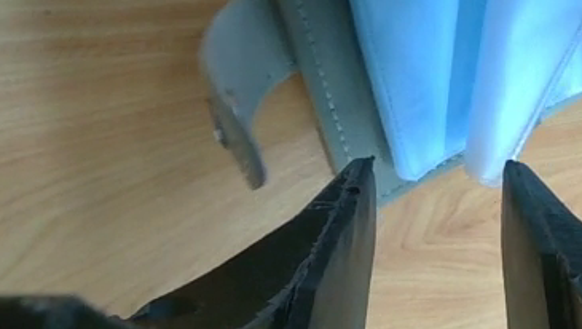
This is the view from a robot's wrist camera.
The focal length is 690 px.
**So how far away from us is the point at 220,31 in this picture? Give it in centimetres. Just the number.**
14.5

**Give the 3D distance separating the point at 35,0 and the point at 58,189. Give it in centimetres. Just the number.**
3.9

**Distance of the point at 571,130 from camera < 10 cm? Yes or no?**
No

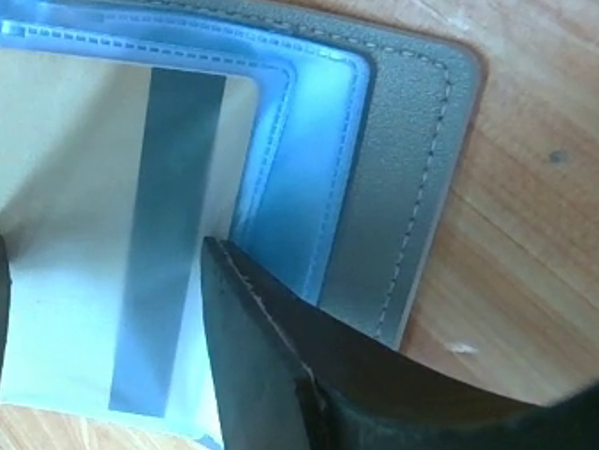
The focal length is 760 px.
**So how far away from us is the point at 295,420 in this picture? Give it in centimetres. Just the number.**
8.4

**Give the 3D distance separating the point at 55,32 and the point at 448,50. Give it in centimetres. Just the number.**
6.8

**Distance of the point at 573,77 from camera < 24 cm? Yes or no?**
Yes

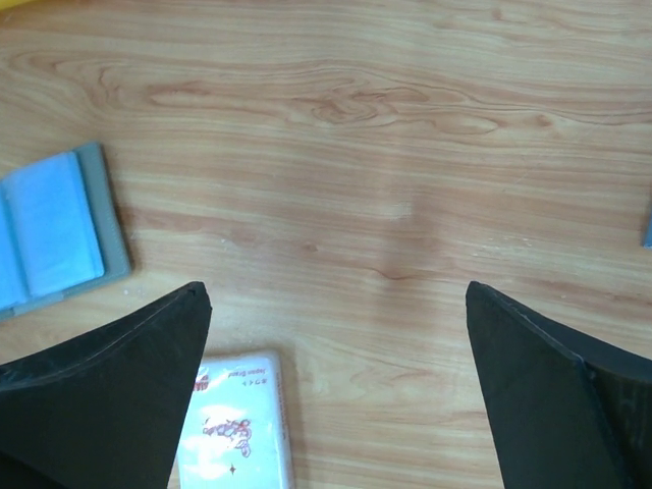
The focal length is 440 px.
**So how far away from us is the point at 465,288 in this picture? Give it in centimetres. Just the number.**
29.5

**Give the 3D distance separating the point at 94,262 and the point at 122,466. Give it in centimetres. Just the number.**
25.7

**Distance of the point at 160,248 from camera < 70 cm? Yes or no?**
Yes

